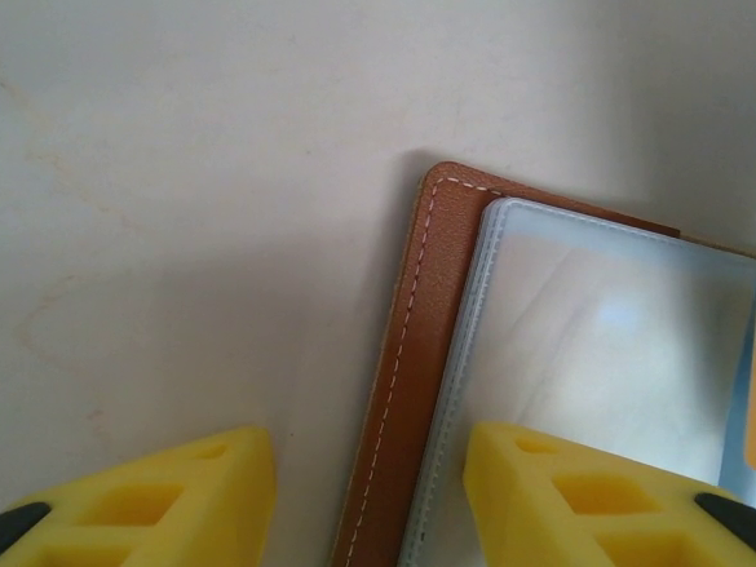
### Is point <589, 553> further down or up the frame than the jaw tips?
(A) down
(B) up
(A) down

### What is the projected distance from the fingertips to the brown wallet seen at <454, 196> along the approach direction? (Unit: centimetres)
1.9 centimetres

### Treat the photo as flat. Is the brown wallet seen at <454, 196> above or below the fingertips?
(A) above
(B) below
(A) above

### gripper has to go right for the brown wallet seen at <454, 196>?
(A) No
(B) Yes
(B) Yes

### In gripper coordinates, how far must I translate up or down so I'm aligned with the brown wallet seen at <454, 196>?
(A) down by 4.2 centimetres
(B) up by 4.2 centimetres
(B) up by 4.2 centimetres

